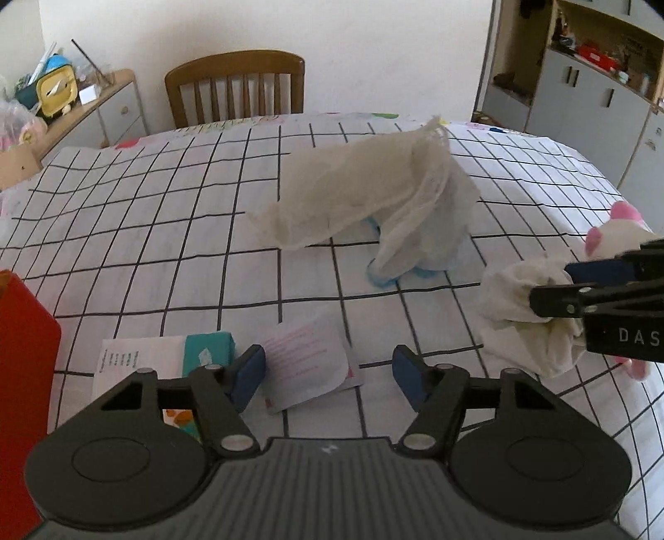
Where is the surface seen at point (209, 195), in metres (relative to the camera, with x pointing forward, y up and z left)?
(0.265, 0.075, 0.110)

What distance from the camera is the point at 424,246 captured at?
0.609ft

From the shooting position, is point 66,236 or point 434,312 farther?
point 66,236

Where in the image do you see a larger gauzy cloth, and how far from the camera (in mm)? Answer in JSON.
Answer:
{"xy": [374, 195], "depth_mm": 210}

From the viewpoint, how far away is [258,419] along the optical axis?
0.143 metres

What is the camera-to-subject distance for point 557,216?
266 mm

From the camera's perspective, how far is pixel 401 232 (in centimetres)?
18.8

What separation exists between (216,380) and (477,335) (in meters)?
0.154

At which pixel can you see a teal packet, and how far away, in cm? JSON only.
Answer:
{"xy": [208, 347], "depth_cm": 14.8}

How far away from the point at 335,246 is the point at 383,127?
0.774ft

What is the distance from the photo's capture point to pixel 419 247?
188 mm

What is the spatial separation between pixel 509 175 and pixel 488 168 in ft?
0.092

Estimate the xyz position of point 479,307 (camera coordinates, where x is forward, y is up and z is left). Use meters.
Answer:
(0.190, -0.020, -0.101)

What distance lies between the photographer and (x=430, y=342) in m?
0.174

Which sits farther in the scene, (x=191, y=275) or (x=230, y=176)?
(x=230, y=176)

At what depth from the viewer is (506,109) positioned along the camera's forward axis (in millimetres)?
2131

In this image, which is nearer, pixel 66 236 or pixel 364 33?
pixel 66 236

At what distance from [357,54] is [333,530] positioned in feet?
3.763

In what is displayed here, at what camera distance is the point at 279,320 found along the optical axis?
183mm
